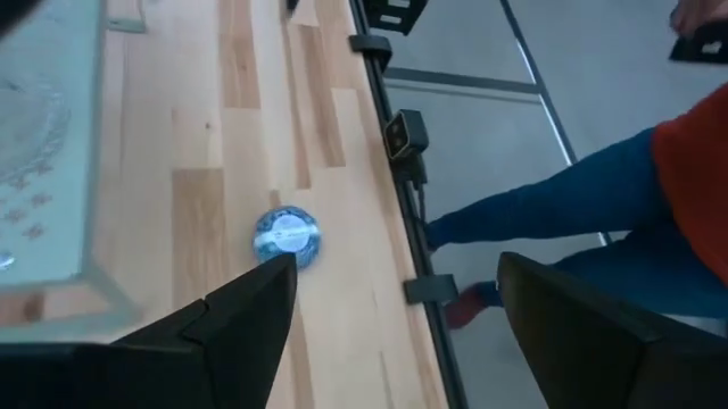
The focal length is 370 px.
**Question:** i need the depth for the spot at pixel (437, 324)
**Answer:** Estimated at 40.1 centimeters.

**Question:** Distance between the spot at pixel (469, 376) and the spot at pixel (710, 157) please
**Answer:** Looks like 103.0 centimeters.

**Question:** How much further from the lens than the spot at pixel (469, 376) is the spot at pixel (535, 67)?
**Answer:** Something like 61.0 centimeters.

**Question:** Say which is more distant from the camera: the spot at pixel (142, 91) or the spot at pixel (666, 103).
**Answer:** The spot at pixel (666, 103) is further away.

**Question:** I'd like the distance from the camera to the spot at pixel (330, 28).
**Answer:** Maybe 54.8 centimeters.

